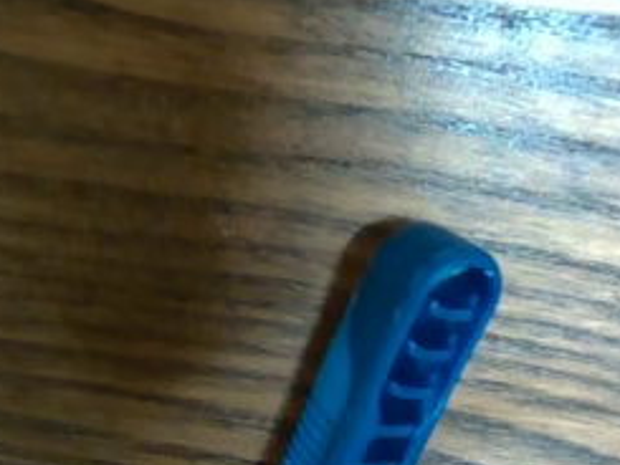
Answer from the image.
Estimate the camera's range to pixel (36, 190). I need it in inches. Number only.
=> 3
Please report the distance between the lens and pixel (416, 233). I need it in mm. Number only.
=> 82
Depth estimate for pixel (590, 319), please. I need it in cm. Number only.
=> 9
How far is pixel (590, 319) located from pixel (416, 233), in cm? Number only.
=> 2
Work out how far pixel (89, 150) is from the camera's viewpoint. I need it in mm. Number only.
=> 81
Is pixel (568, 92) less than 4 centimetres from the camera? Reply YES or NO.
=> NO
